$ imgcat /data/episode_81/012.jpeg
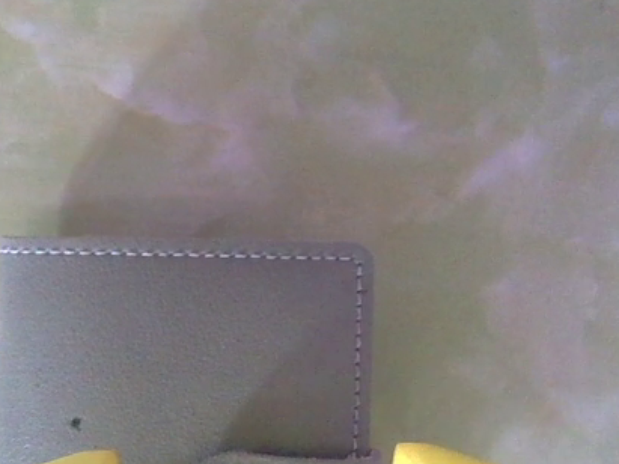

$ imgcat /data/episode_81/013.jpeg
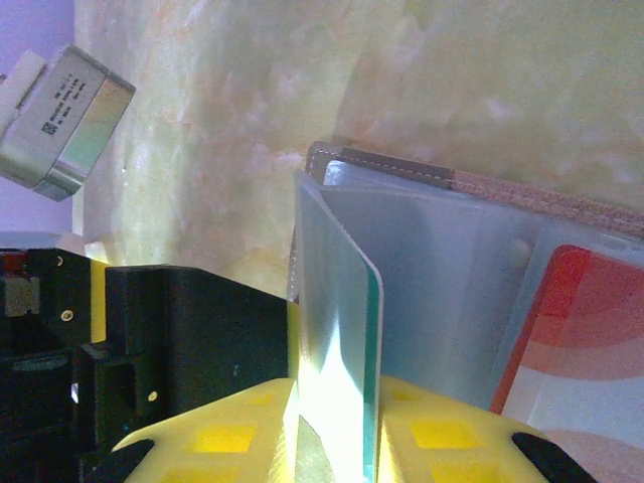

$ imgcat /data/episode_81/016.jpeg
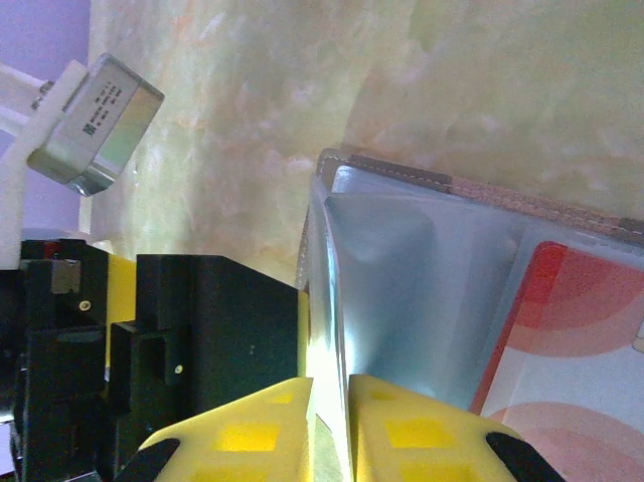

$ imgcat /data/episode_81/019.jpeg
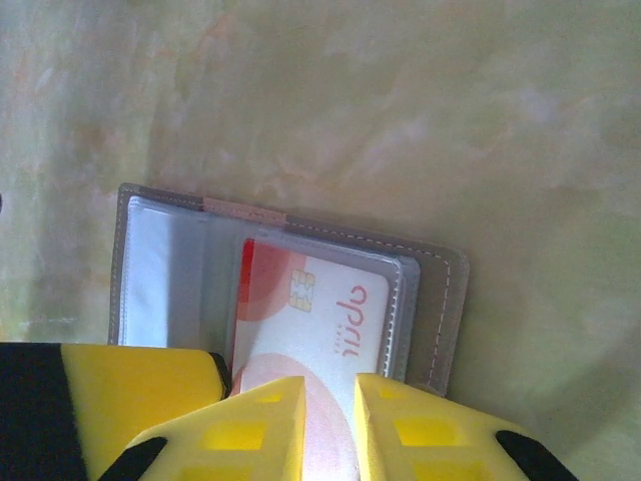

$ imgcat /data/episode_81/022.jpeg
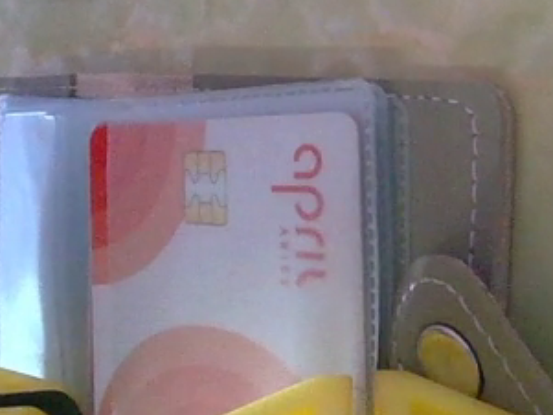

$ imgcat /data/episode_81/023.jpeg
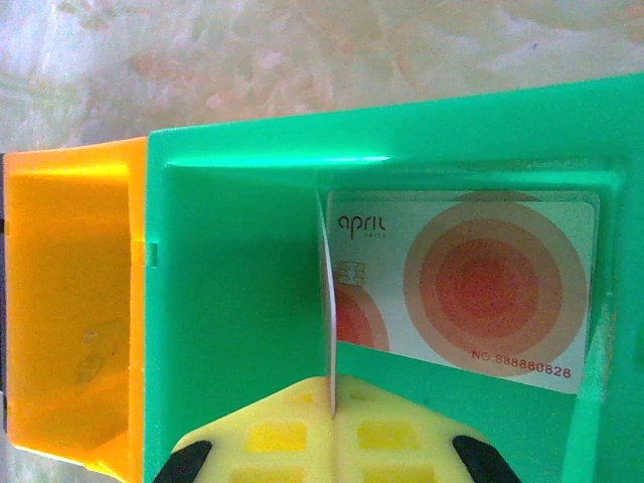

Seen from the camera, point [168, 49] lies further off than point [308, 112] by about 0.059 meters.
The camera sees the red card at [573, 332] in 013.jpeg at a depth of 0.079 meters.
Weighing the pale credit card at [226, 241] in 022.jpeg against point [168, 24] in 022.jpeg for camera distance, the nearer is the pale credit card at [226, 241] in 022.jpeg.
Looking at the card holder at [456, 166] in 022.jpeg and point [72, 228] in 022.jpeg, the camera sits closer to the card holder at [456, 166] in 022.jpeg.
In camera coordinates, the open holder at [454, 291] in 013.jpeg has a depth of 0.100 meters.
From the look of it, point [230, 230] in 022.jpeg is 0.108 meters from the camera.
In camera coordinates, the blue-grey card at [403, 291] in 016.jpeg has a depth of 0.117 meters.
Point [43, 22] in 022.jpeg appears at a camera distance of 0.189 meters.
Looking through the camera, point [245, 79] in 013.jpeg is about 0.182 meters away.
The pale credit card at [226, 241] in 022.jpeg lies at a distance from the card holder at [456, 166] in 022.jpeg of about 0.037 meters.
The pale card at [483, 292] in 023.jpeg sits 0.121 meters from the camera.
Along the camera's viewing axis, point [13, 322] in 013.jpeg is 0.095 meters out.
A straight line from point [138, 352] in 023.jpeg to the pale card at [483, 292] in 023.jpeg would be 0.107 meters long.
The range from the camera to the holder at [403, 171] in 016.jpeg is 0.134 meters.
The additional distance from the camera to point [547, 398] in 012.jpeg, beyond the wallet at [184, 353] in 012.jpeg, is 0.029 meters.
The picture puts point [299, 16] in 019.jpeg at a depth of 0.126 meters.
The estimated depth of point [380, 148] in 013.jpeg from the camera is 0.127 meters.
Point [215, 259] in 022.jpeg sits 0.110 meters from the camera.
